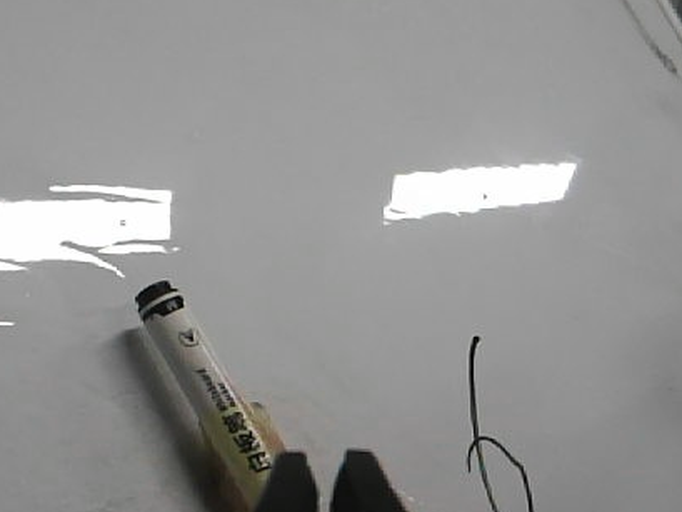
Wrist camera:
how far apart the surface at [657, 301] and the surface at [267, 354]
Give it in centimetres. 25.9 centimetres.
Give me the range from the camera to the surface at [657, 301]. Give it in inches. 18.3 inches.
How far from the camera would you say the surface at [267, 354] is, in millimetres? 304 millimetres.
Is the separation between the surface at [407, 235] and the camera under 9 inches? Nope.
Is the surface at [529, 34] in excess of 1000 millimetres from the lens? Nope.
